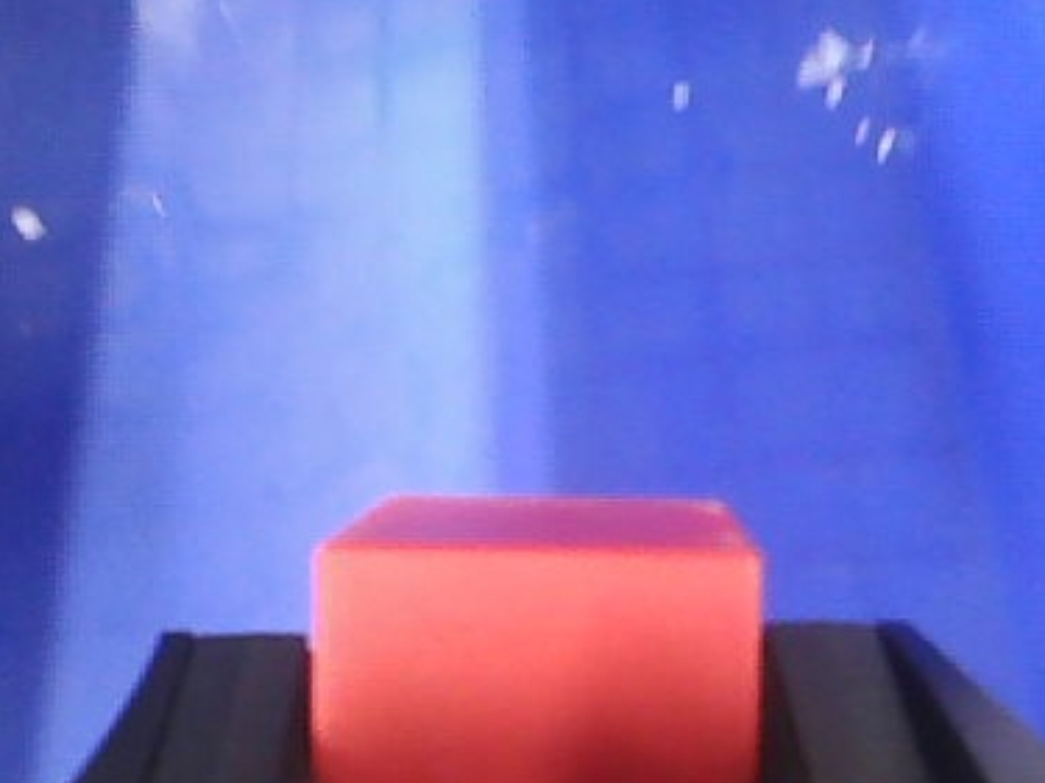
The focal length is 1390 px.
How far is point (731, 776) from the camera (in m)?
0.104
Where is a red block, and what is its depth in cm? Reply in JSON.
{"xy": [536, 675], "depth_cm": 10.3}
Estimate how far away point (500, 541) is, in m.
0.104
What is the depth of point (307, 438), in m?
0.388
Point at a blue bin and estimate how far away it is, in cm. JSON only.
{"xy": [193, 143], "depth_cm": 44.5}
